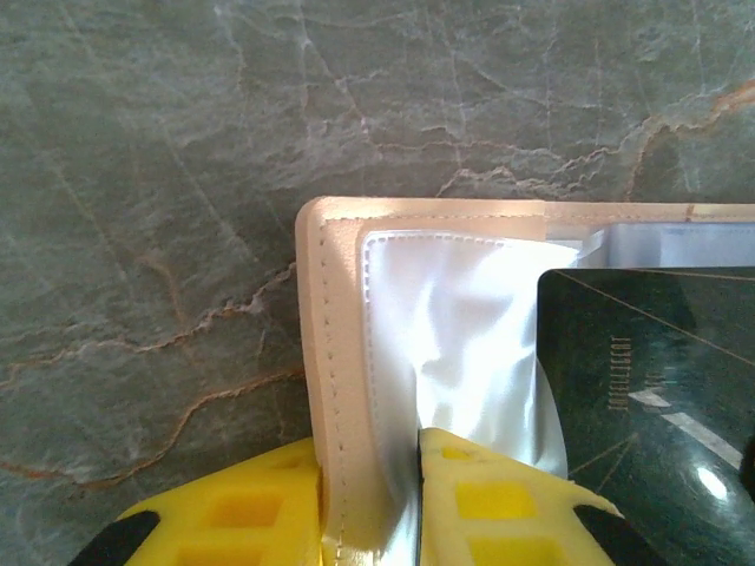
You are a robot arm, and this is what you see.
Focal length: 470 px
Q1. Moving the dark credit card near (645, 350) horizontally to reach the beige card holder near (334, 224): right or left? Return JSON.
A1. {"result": "left"}

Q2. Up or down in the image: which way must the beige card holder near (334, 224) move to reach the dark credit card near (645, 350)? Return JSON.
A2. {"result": "down"}

